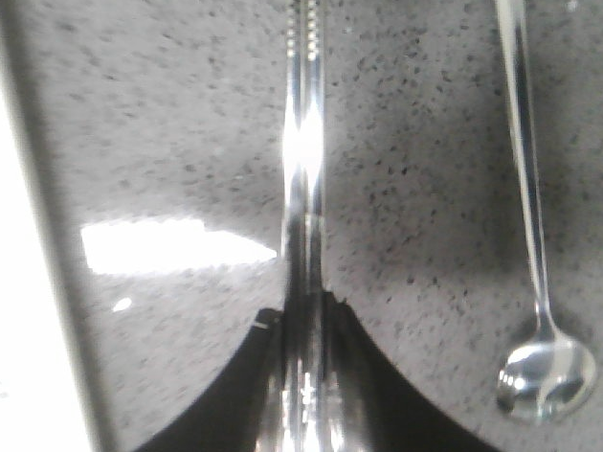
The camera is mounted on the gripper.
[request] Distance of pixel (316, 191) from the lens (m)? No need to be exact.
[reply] 0.17 m.
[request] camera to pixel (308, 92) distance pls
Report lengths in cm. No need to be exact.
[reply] 16 cm.
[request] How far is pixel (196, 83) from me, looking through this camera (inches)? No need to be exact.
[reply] 6 in.
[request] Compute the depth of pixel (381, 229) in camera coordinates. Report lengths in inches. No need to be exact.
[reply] 7 in.
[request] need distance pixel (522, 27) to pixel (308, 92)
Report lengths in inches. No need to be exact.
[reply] 3 in.
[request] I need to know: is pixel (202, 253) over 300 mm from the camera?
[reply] No.
